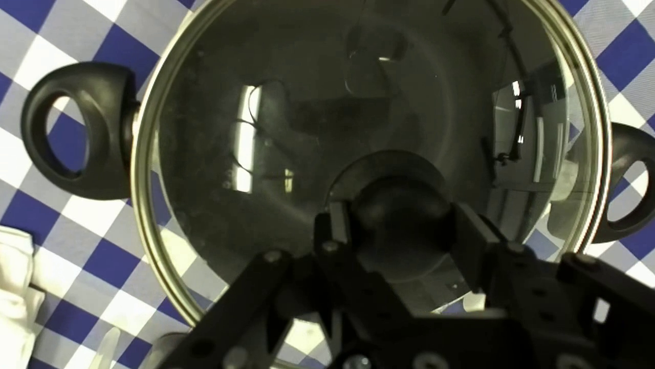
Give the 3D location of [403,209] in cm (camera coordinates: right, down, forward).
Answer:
(3.0, 0.9, 14.8)

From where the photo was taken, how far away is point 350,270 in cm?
10.9

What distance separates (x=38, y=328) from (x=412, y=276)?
1.373ft

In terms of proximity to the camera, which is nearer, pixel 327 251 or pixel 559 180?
pixel 327 251

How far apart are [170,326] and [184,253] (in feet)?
0.30

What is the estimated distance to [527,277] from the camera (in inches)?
4.05

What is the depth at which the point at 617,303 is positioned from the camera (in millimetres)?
103

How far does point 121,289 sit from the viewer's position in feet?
1.22

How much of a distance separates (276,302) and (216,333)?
0.02 m

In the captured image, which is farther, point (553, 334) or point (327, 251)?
point (327, 251)

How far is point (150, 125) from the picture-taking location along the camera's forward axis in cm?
18.5

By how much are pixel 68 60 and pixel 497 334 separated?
348mm

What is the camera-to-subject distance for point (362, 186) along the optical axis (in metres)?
0.16

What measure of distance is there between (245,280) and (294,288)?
1.6 cm

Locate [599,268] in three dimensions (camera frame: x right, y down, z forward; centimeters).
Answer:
(8.2, 2.5, 11.4)

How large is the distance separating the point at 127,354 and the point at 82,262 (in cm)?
11.6

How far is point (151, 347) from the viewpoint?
39.9cm

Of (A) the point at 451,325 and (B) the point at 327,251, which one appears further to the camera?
(B) the point at 327,251

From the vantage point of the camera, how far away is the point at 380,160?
0.17 meters

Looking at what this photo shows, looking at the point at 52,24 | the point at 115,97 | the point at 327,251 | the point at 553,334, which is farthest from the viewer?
the point at 52,24

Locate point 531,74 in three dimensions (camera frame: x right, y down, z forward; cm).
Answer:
(10.5, -5.7, 19.4)

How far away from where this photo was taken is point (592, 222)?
0.20 metres

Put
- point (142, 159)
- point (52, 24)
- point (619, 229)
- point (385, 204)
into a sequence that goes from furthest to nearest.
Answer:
point (52, 24) > point (619, 229) > point (142, 159) > point (385, 204)
